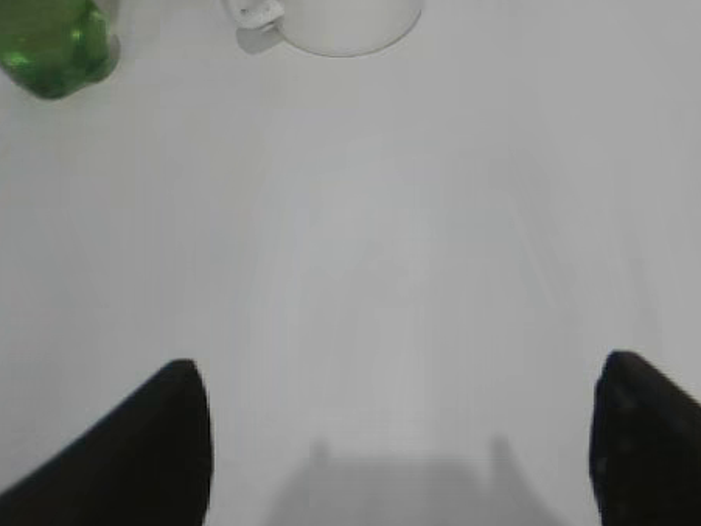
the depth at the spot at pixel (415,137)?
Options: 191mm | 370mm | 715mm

370mm

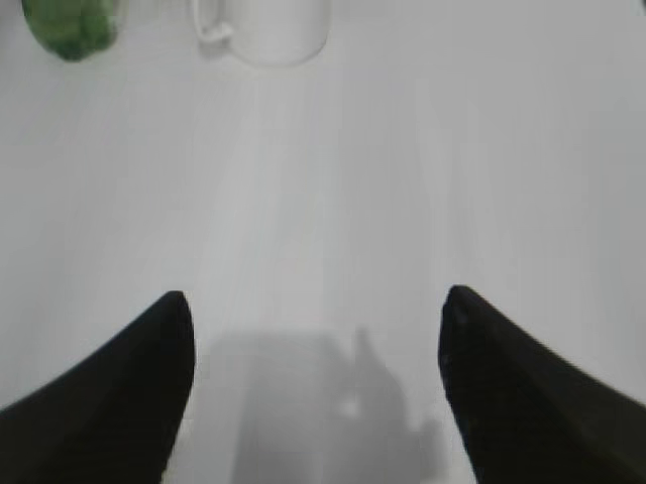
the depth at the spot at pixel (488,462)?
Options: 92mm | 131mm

92mm

